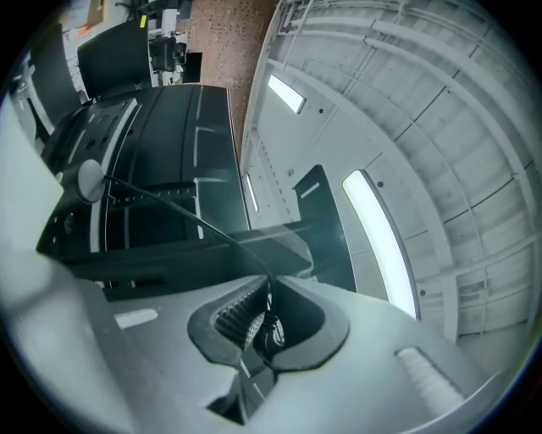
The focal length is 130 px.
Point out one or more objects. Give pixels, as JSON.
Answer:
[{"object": "thin black cable", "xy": [182, 213]}]

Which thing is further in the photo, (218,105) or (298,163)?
(298,163)

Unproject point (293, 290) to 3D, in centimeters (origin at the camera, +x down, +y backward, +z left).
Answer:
(5.2, -7.9, -1.3)

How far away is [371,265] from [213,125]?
1545mm

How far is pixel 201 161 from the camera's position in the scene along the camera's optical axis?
0.25m

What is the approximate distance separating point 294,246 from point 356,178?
0.80 meters

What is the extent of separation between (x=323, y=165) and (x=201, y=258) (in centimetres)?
156.4

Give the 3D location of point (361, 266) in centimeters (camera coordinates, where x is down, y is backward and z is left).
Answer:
(54.9, -113.7, -91.1)

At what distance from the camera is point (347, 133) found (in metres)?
1.03

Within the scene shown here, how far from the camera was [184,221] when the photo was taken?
0.20m

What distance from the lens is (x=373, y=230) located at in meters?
0.68

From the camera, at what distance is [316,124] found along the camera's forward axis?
1337 mm

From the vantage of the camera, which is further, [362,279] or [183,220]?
[362,279]

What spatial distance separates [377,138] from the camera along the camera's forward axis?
0.71 m

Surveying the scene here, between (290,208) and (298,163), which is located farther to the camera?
(290,208)

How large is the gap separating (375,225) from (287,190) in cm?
162.8

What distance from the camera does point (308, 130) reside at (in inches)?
57.99

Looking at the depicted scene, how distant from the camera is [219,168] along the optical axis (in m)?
0.27
